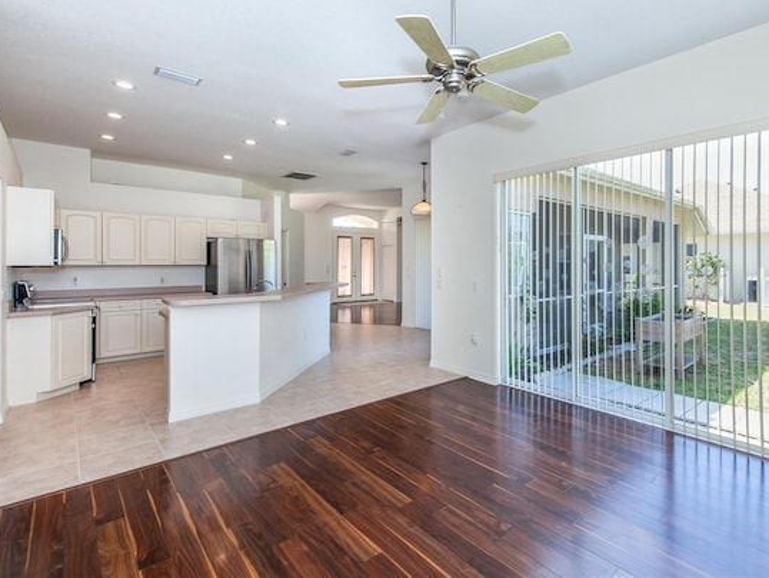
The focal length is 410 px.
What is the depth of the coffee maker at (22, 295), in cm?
423.0
